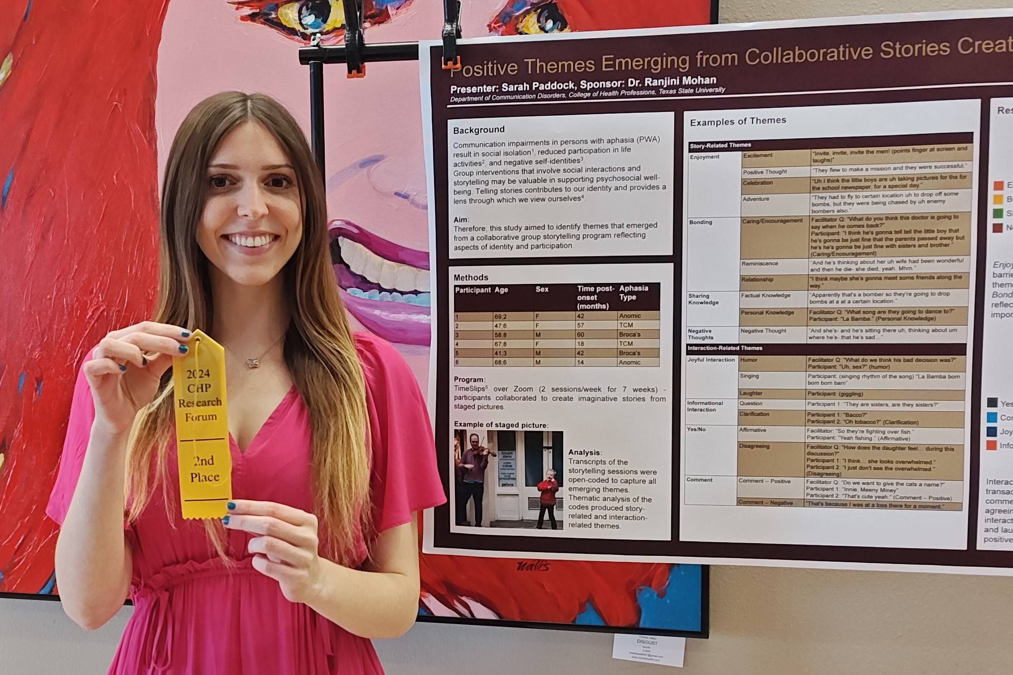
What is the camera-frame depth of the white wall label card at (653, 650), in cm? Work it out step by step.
Edges: (613, 646), (684, 652)
Actual size across the line of sight ≈ 10.9 cm
Size in the image = √((684 − 613)² + (652 − 646)²) = 71 px
Focal length ≈ 800 px
Distance = focal length × actual size / size in the image = 800 × 10.9 / 71 = 122.8 cm
